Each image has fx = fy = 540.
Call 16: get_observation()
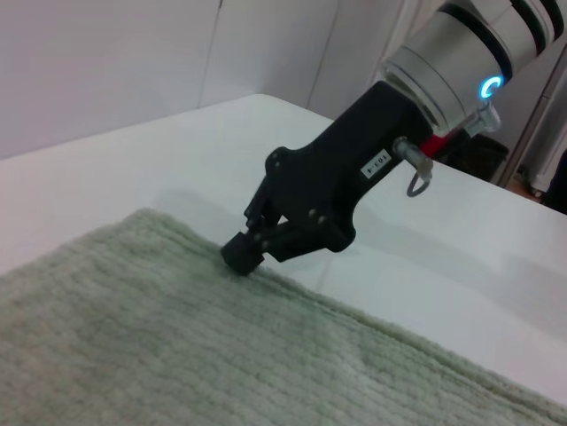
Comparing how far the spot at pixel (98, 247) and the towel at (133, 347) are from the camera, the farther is the spot at pixel (98, 247).
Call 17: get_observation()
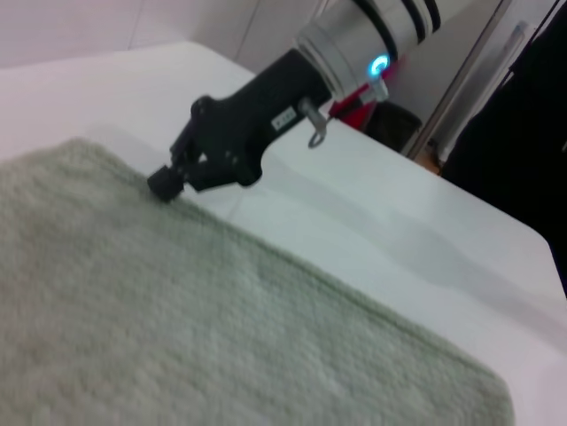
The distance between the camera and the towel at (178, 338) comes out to 29.6 cm.
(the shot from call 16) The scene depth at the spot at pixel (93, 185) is 40.4 cm.
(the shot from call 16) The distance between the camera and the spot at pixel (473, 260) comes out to 47.6 cm.
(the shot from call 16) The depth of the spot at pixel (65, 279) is 29.5 cm.
